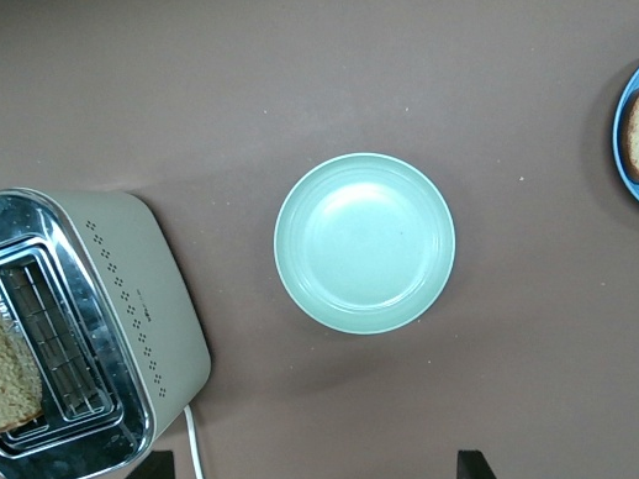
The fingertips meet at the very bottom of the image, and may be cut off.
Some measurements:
In the wrist camera view, aligning the jaws with the toaster near (77,268) takes a move of 205 millimetres to the left and 52 millimetres up.
The axial distance from the jaws to the mint-green plate near (364,227) is 385 millimetres.
The horizontal offset in the image from the tool tip to the mint-green plate near (364,227) is 28 millimetres to the right.
Looking through the camera, the toaster near (77,268) is about 376 millimetres away.
